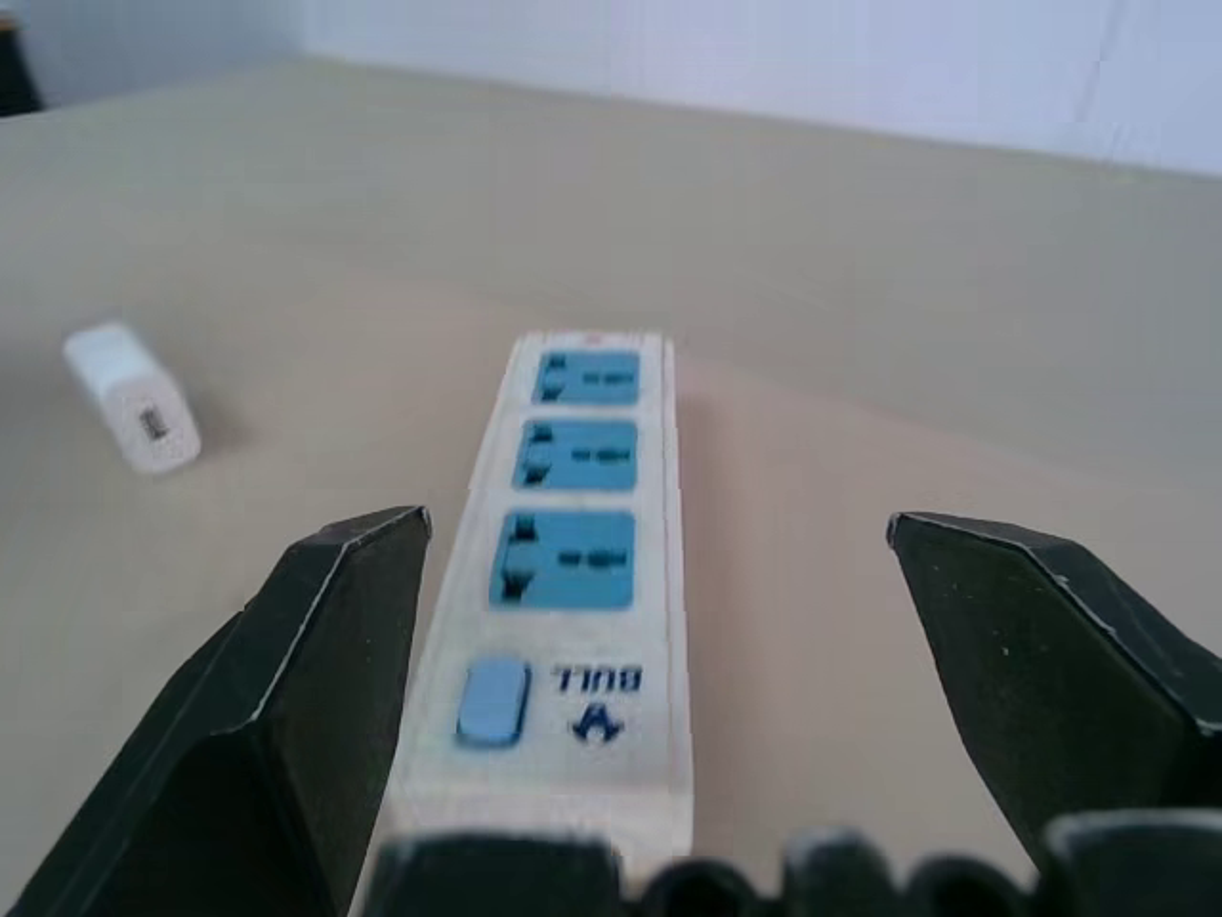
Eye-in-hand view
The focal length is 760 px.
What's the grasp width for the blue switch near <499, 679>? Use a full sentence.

To grasp the blue switch near <499, 679>, the gripper must open about 1.2 centimetres.

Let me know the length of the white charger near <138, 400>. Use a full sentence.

A ruler laid along the white charger near <138, 400> would read about 5.7 centimetres.

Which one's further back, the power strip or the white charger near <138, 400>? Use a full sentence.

As for the power strip and the white charger near <138, 400>, the farther away is the white charger.

